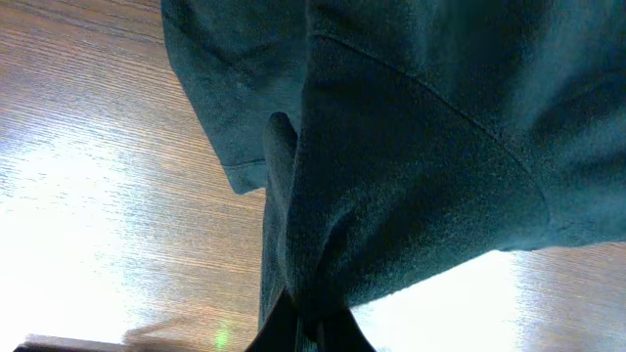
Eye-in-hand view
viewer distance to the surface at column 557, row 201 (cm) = 22.9
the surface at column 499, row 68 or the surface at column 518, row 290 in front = surface at column 499, row 68
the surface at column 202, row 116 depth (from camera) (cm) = 22.7
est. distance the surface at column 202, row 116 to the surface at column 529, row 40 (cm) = 22.0
